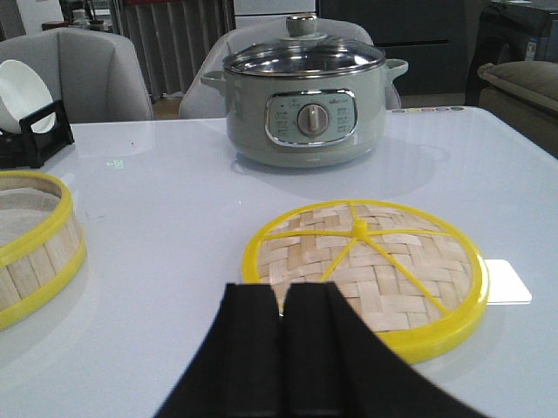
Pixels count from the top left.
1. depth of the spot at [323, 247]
around 0.385m
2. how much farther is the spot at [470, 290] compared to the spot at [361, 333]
around 0.259m
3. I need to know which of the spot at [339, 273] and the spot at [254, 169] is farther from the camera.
the spot at [254, 169]
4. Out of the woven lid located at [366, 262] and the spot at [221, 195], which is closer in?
the woven lid located at [366, 262]
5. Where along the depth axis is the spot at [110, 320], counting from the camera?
around 0.366m
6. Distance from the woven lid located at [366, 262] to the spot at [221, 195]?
around 0.259m
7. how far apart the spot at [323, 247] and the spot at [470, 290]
around 0.123m
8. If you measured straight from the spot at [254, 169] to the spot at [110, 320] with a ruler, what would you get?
around 0.325m
